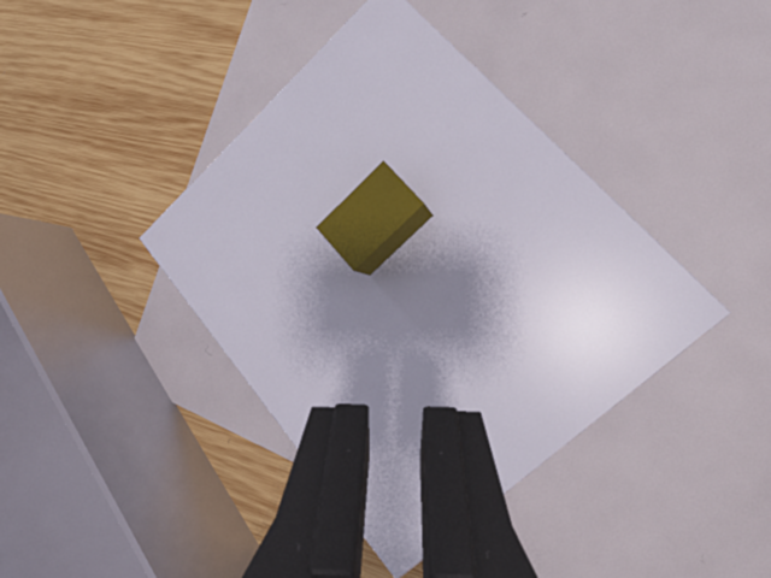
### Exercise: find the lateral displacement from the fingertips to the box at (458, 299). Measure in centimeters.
right: 2.5cm

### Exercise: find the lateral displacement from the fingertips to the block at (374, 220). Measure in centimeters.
left: 1.0cm

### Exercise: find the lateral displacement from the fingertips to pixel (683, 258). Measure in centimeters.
right: 13.6cm

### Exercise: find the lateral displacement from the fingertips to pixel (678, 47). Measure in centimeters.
right: 13.4cm

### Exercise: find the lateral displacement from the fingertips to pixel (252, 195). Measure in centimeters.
left: 6.9cm

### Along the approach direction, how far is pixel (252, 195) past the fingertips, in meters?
0.144m

